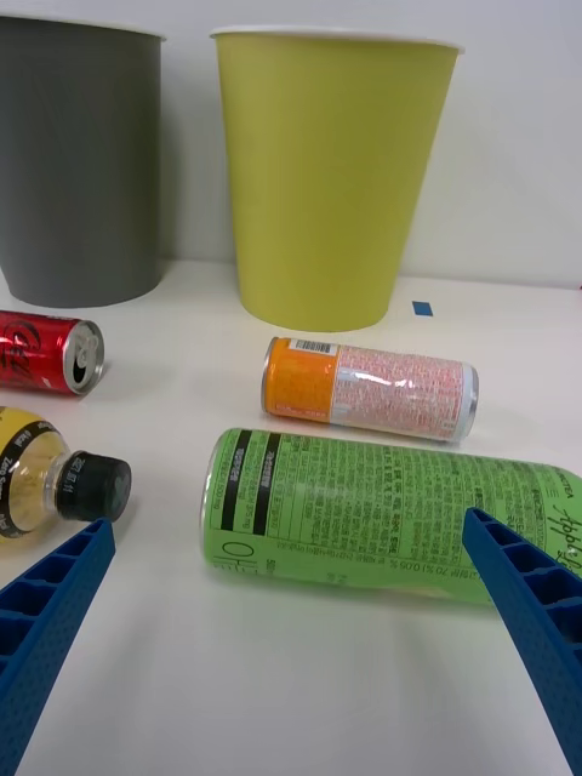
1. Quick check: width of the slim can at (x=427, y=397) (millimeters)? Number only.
50
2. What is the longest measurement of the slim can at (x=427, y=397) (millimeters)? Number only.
131
